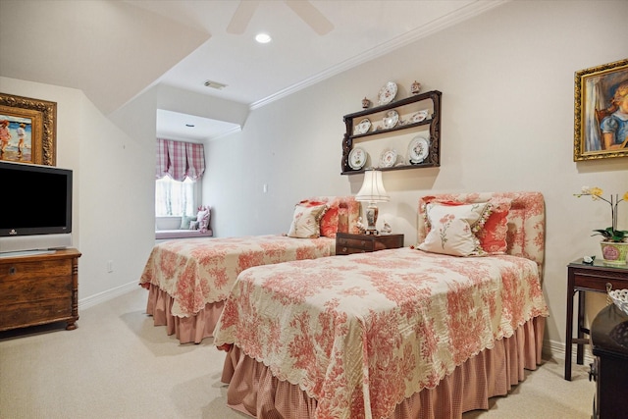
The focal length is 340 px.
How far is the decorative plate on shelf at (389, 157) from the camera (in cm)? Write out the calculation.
Opposite edges: (388, 148), (388, 167)
Real size: about 19.6 cm
Size in pixels = 167 - 148 = 19 px
Depth = focal length * real size / size in pixels = 340 * 19.6 / 19 = 350.7 cm
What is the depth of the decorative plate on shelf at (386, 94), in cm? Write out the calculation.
Opposite edges: (394, 82), (379, 105)
Real size: about 27.9 cm
Size in pixels = sqrt((394 - 379)^2 + (105 - 82)^2) = 27 px
Depth = focal length * real size / size in pixels = 340 * 27.9 / 27 = 351.3 cm
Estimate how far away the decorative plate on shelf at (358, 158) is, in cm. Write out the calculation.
Opposite edges: (356, 146), (356, 170)
Real size: about 26.1 cm
Size in pixels = 170 - 146 = 24 px
Depth = focal length * real size / size in pixels = 340 * 26.1 / 24 = 369.8 cm
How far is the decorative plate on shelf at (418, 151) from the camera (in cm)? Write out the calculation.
Opposite edges: (418, 136), (418, 163)
Real size: about 26.4 cm
Size in pixels = 163 - 136 = 27 px
Depth = focal length * real size / size in pixels = 340 * 26.4 / 27 = 332.4 cm
